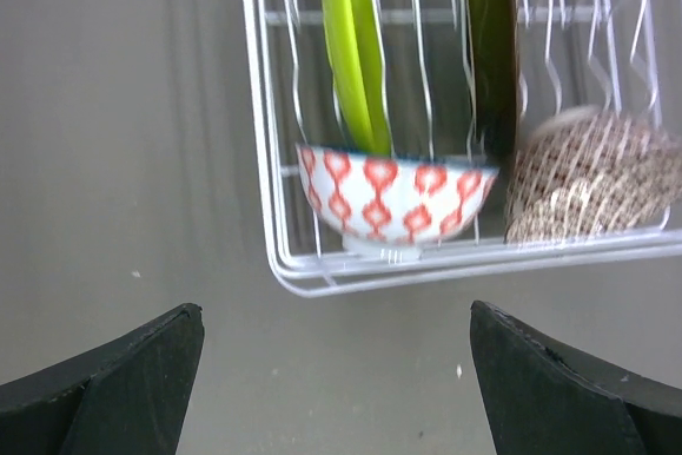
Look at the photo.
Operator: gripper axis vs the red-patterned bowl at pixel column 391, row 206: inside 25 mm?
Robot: No
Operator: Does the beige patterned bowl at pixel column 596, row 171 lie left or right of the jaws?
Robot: Right
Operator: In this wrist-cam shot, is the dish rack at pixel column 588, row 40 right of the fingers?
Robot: Yes
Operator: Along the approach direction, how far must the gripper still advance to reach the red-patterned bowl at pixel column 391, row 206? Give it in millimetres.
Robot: 84 mm
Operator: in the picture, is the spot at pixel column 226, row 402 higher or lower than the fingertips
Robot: Lower
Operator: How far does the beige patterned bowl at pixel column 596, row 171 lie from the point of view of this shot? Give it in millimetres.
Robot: 262 mm
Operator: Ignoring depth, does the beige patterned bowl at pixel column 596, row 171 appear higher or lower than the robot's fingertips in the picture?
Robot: Higher
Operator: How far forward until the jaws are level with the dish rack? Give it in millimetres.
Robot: 306 mm
